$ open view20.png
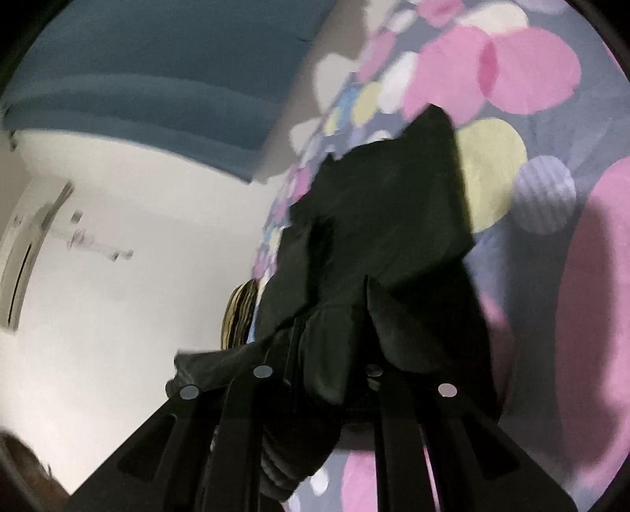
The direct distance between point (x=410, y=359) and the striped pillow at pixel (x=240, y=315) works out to 908 millimetres.
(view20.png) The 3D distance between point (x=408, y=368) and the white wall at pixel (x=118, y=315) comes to 1429 millimetres.
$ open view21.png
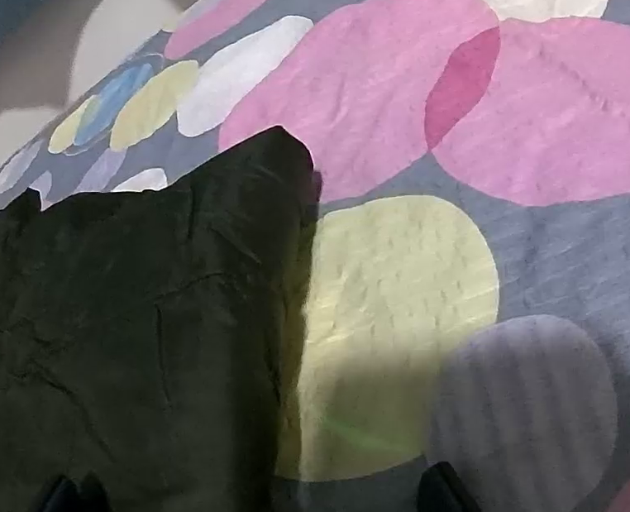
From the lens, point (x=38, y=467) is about 124 millimetres away.
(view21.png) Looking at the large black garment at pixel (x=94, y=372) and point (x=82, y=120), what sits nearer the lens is the large black garment at pixel (x=94, y=372).
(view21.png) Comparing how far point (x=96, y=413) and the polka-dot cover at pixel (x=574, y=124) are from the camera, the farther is the polka-dot cover at pixel (x=574, y=124).
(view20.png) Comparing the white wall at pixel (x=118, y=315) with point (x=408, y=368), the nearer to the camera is point (x=408, y=368).
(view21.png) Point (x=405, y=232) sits 162 millimetres from the camera.
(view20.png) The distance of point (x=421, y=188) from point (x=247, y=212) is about 1198 millimetres.
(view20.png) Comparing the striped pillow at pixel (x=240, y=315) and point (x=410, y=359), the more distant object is the striped pillow at pixel (x=240, y=315).
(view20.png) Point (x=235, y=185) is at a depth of 1071 millimetres.
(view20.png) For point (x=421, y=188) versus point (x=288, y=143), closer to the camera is point (x=421, y=188).
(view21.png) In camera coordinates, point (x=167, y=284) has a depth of 151 millimetres.
